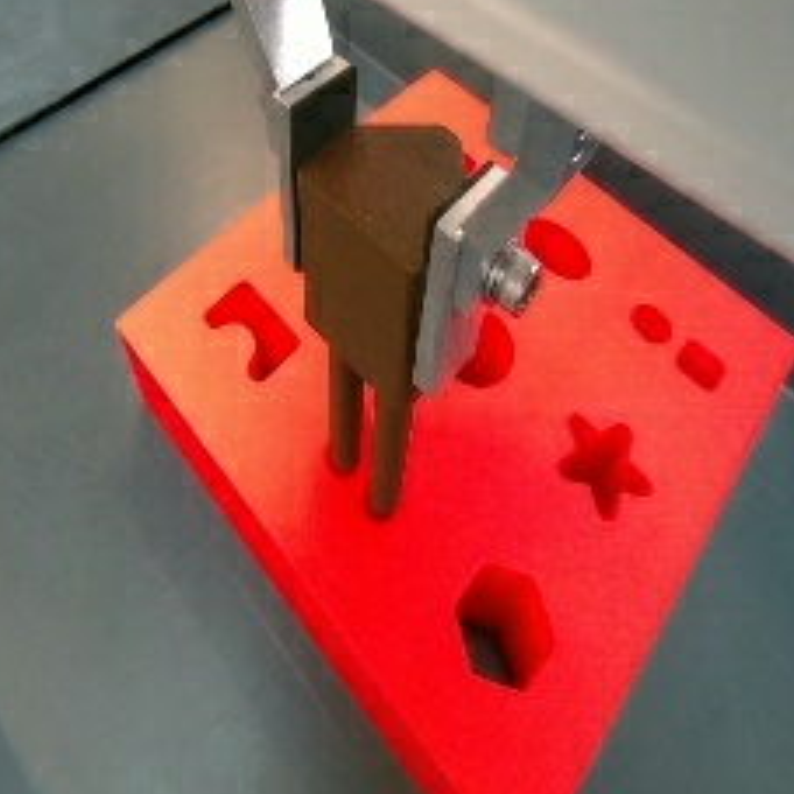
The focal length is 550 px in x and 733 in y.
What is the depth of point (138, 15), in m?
0.411
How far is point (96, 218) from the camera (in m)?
0.347
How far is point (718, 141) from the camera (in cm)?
5.8
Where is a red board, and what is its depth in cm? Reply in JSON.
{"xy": [561, 501], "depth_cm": 21.8}
